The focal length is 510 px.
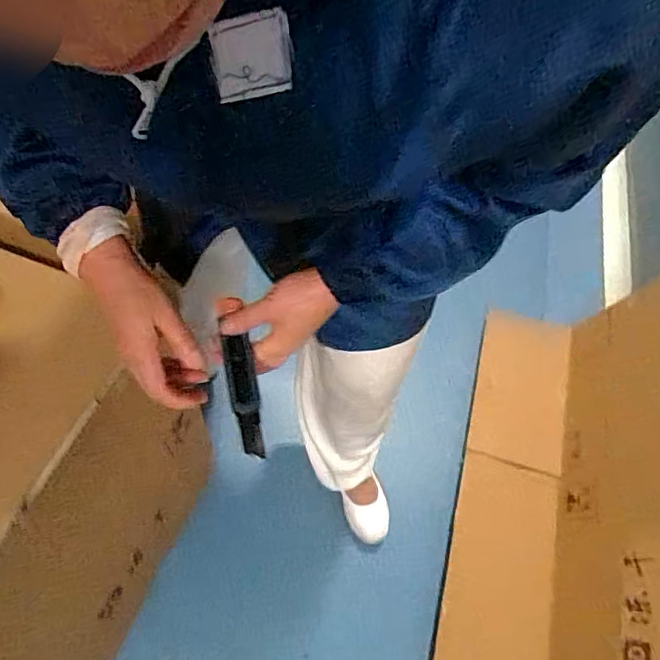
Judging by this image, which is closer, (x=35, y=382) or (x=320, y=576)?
(x=35, y=382)

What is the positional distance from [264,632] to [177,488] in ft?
1.36

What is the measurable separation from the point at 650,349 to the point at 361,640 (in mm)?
862

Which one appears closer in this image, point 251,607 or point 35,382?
point 35,382

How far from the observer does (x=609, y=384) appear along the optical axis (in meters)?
1.22

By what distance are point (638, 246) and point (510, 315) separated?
39.3 centimetres

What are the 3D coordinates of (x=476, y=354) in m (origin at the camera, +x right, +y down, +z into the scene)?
(0.369, 0.070, 1.357)

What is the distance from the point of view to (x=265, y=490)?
1123 mm

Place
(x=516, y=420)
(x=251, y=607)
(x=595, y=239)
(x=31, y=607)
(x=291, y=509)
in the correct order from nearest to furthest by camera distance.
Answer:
(x=31, y=607) < (x=251, y=607) < (x=291, y=509) < (x=516, y=420) < (x=595, y=239)

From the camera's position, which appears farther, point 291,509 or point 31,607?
point 291,509

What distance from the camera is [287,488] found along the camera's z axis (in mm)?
1132

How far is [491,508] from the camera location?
1146 millimetres

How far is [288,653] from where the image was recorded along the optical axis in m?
0.97

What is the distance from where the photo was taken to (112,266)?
0.42 meters

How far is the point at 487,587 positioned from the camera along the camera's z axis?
3.433 feet

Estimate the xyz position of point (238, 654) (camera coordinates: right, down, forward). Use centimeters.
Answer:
(-18.5, 66.3, 95.5)

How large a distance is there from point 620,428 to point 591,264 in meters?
0.60

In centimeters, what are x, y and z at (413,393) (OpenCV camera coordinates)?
(20.5, 16.6, 131.2)

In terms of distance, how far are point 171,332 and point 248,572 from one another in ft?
2.67

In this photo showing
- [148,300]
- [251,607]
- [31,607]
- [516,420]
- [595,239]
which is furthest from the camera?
[595,239]

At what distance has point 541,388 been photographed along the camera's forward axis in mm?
1318

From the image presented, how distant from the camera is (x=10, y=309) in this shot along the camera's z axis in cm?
64.7

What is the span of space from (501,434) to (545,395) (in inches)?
6.17
